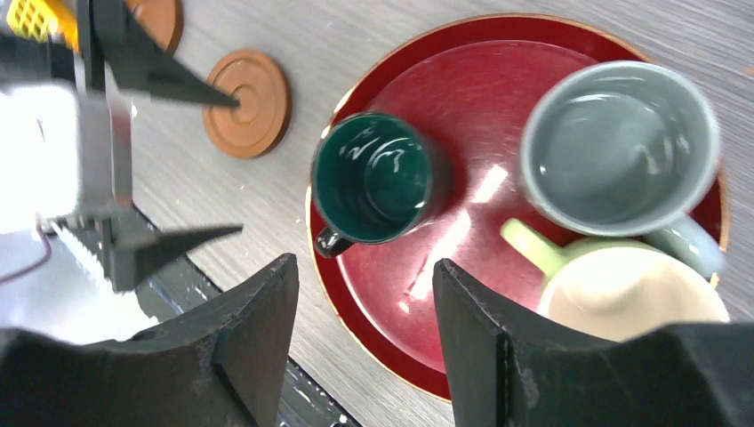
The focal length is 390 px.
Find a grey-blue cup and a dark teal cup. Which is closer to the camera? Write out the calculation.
Grey-blue cup: at (621, 140), depth ≈ 26.5 cm
Dark teal cup: at (381, 168), depth ≈ 33.9 cm
Comparison: 26.5 < 33.9
Answer: grey-blue cup
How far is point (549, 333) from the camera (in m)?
0.076
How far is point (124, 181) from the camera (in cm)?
14.0
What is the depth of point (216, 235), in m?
0.267
